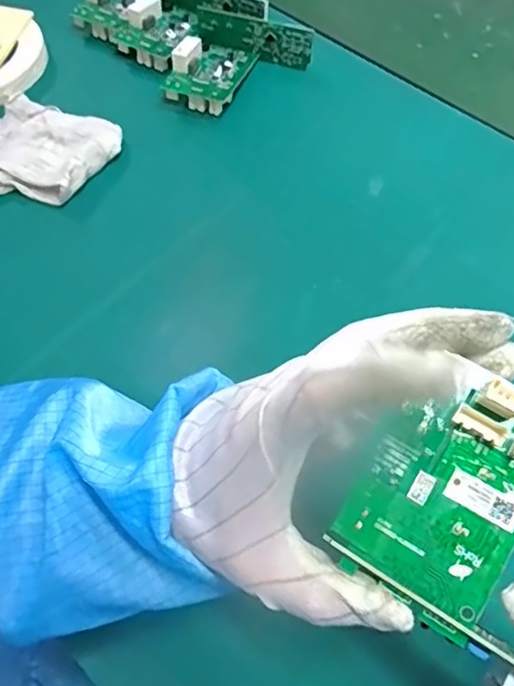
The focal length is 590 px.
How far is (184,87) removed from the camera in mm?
465

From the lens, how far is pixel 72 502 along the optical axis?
0.26 m

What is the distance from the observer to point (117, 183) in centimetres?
44.9

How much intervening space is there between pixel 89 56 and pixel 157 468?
0.42 meters

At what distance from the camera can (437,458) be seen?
20.9 cm

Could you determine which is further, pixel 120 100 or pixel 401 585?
pixel 120 100

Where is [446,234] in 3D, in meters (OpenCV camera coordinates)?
(0.131, -0.075, 0.403)

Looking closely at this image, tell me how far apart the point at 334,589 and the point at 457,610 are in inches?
1.63

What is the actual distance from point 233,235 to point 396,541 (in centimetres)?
27.2

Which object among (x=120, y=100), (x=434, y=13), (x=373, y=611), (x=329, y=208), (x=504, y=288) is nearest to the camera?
(x=373, y=611)

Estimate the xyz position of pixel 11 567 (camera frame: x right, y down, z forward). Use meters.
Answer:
(-0.107, 0.098, 0.266)

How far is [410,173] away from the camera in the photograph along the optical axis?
1.421 ft

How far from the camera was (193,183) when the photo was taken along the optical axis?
0.44 m

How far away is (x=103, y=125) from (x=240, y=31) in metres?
0.14

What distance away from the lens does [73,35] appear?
0.51m

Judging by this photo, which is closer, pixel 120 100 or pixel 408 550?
pixel 408 550

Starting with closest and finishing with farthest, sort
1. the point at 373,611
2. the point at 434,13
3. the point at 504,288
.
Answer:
the point at 373,611 → the point at 504,288 → the point at 434,13

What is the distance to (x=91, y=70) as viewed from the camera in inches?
19.55

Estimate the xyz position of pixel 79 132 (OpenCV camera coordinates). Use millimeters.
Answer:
(-133, -158, 446)

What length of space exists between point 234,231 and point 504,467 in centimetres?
27.3

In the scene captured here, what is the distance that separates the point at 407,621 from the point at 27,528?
168 millimetres

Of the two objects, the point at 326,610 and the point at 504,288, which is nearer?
the point at 326,610

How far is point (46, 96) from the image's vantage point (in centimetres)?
48.6
